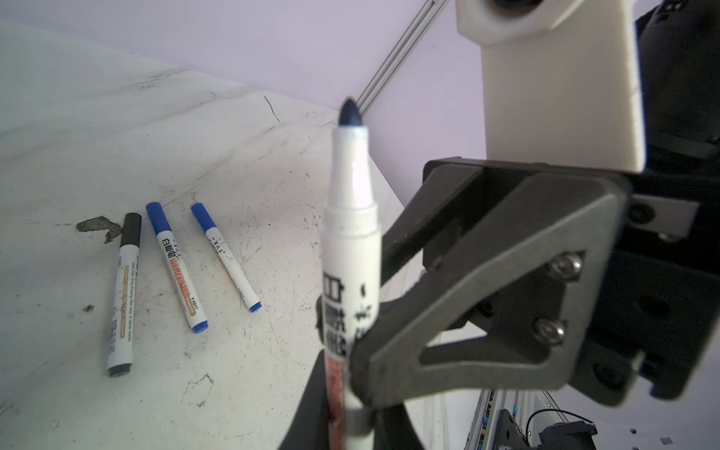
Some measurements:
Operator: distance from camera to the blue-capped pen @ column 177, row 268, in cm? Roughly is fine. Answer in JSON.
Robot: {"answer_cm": 25}
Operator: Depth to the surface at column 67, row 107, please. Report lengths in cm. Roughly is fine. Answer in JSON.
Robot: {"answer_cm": 28}
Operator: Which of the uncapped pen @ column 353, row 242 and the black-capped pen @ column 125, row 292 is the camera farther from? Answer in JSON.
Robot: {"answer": "black-capped pen"}
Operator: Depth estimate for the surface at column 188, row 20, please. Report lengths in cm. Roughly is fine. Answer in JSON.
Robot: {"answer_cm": 38}
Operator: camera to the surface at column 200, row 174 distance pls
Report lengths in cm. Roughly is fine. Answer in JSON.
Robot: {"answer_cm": 34}
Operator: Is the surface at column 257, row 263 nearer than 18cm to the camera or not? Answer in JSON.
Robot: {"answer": false}
